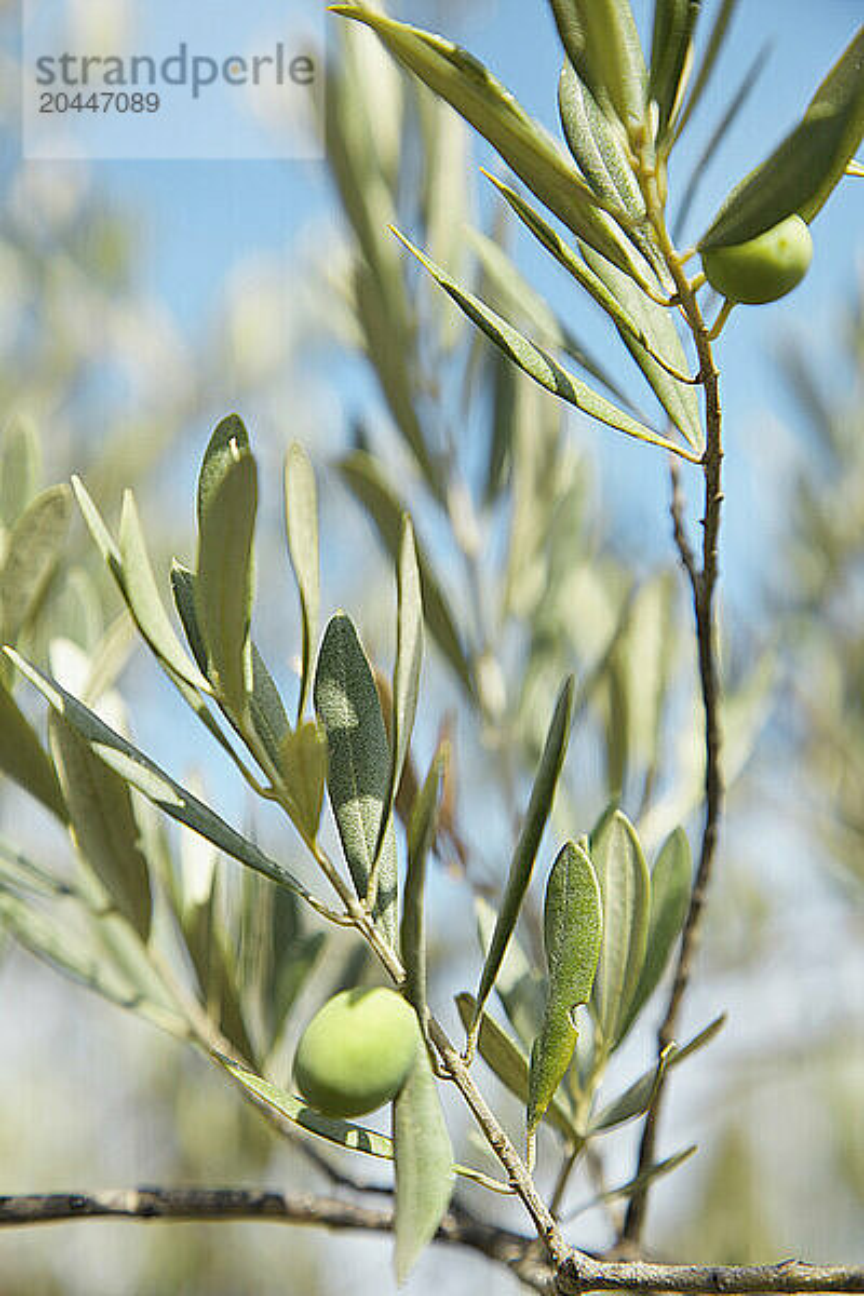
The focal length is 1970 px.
Question: Please identify which of the thin twig at pixel <707, 694> and the unripe olive at pixel <357, 1053> is nearest the camera. Tell me briefly.
Answer: The unripe olive is nearer.

Question: From the viewpoint of this shot, is the olive leaf at pixel <523, 849> under 16 cm away? (Y/N)
Answer: N

Question: Quick one: depth of the sunlit leaf at pixel <357, 763>? In centimeters, please. Tell me briefly.
Answer: The depth is 27.0 cm.

Question: What's the 3D distance the olive leaf at pixel <523, 849> to the thin twig at pixel <707, 694>? In centimeters, please. Tell me briefly.
Answer: 6.0 cm or so.

Question: Quick sanity check: the point at <210, 698> more than 60 cm out from the camera? (Y/N)
Answer: N

Question: Depth of the point at <605, 37> from the viewer? In centimeters, please. Tell me briefly.
Answer: About 24.0 cm.

Question: At what distance from the camera does the point at <320, 1089> appear? In centimeters, please. Tell me briefly.
Answer: Roughly 23.8 cm.

